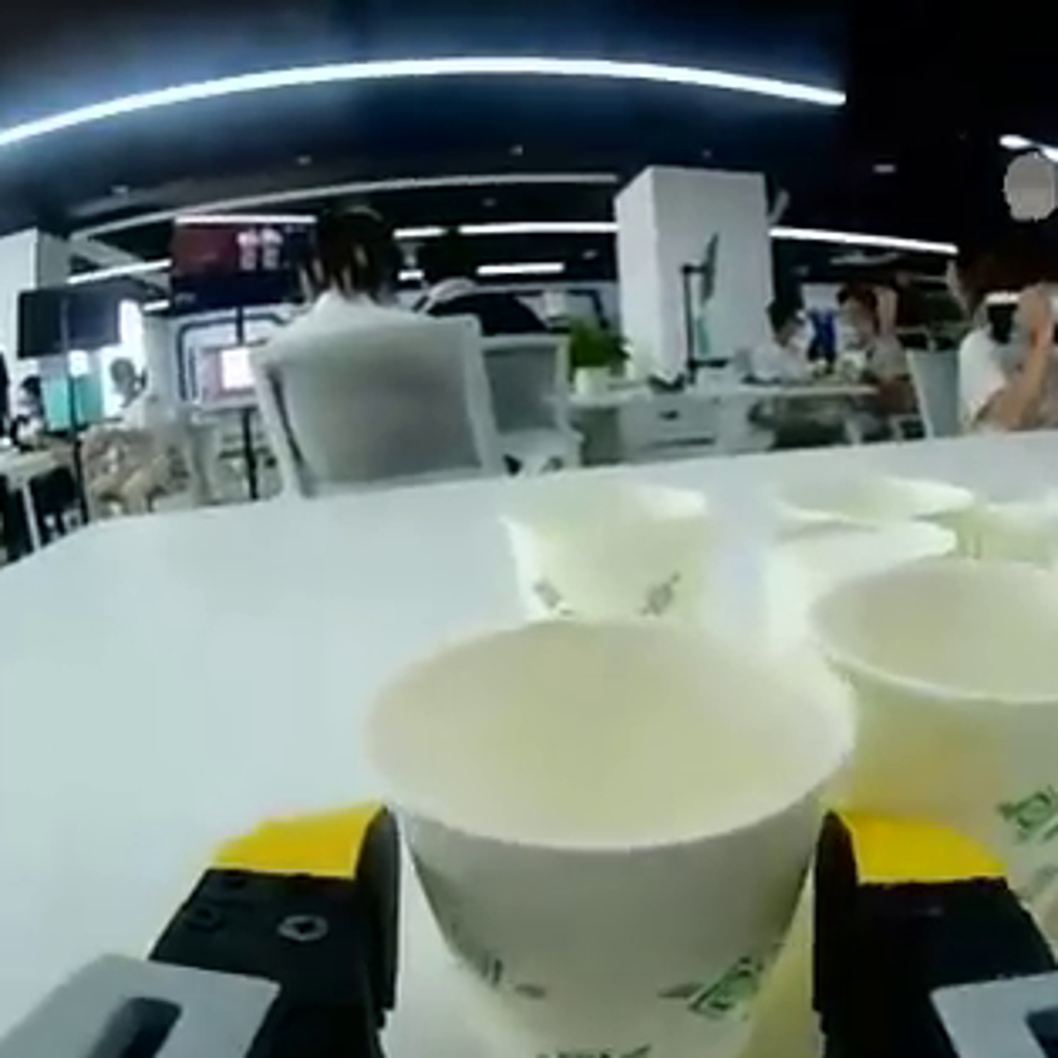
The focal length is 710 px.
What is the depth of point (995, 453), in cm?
88.0
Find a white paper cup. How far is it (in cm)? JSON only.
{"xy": [604, 550], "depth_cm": 20.8}
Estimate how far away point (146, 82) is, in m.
2.70
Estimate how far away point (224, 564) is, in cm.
52.5
